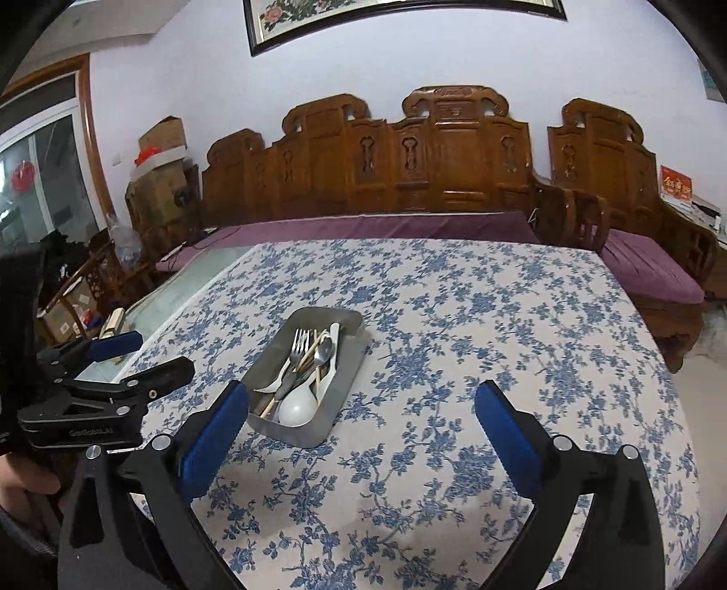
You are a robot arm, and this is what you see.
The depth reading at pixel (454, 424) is 11.7 in.
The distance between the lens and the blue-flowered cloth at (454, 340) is 16.3 in.
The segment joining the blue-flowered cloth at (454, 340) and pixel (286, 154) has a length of 59.2 in.
